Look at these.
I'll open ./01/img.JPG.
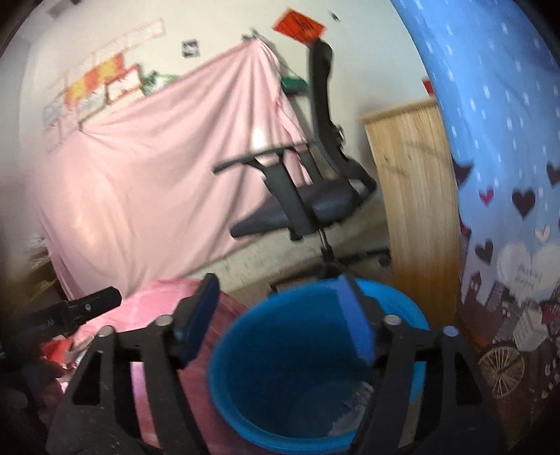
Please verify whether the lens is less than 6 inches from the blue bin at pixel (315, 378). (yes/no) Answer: No.
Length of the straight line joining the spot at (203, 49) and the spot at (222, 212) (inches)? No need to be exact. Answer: 42 inches.
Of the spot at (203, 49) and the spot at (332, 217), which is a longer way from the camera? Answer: The spot at (203, 49).
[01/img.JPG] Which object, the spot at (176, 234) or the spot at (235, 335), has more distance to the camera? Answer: The spot at (176, 234).
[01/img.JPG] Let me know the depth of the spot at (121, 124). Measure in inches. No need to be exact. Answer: 36 inches.
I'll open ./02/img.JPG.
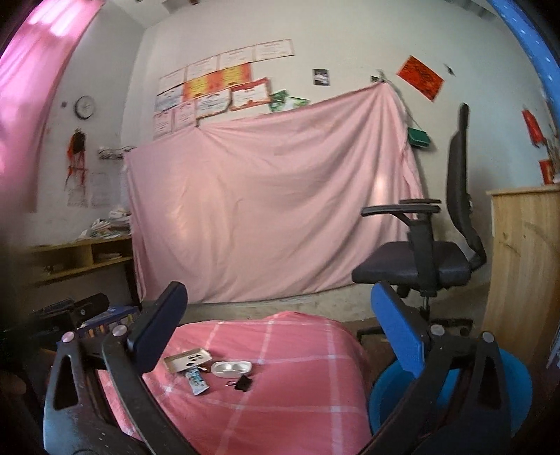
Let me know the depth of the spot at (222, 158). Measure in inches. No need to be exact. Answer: 49 inches.
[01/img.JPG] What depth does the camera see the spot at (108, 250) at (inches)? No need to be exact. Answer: 40 inches.
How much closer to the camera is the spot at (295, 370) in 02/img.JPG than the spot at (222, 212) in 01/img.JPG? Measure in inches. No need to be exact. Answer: 36 inches.
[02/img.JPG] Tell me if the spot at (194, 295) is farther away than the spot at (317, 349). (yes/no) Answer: Yes.
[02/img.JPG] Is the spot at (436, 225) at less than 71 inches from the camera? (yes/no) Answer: Yes.
